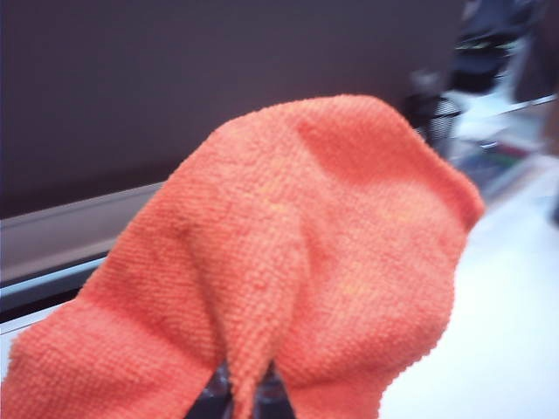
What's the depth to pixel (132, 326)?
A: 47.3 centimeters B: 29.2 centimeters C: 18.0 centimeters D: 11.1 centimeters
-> D
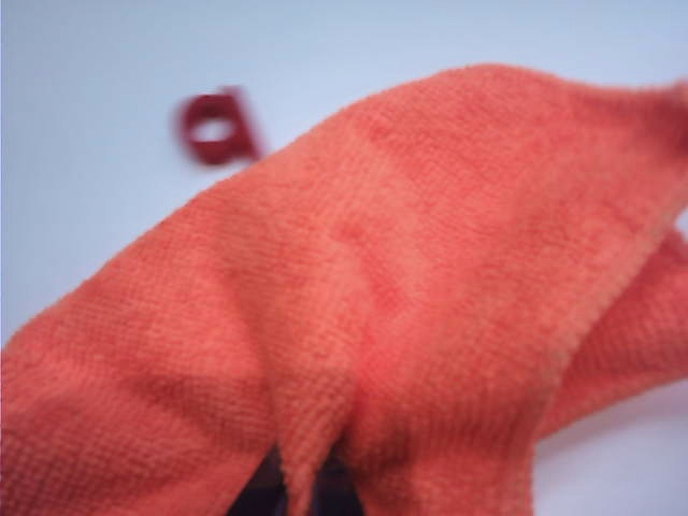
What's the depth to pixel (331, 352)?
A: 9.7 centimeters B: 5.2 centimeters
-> A
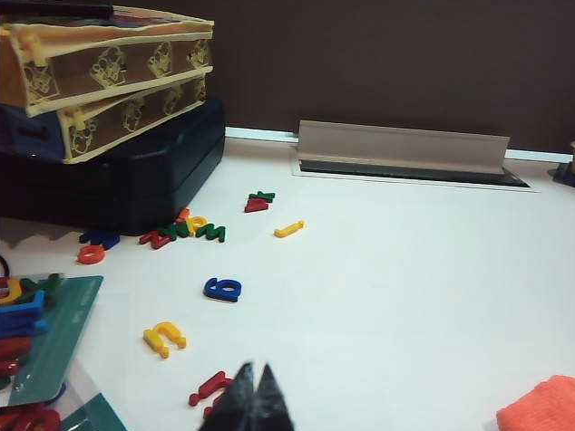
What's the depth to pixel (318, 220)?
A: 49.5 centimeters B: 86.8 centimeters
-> A
